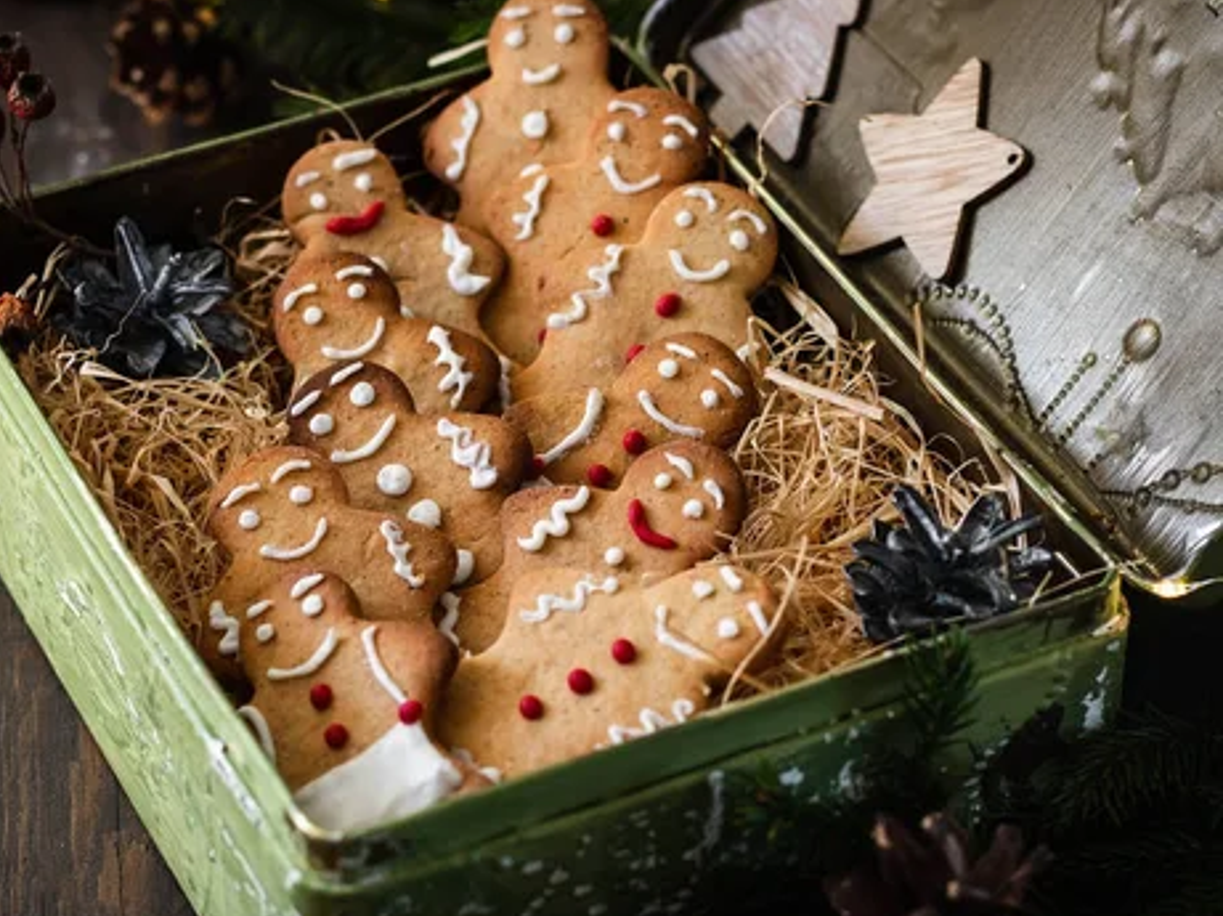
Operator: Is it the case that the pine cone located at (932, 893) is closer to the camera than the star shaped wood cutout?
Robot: yes
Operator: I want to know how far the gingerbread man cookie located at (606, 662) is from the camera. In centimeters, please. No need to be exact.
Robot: 76 centimetres
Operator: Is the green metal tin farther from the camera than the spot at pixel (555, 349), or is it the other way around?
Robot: the spot at pixel (555, 349)
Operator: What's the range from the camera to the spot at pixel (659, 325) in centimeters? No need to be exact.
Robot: 85 centimetres
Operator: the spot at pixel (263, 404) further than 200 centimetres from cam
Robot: no
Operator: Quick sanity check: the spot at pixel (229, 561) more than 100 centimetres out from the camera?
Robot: no
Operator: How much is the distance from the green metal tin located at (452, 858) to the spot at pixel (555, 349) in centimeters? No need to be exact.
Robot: 19 centimetres
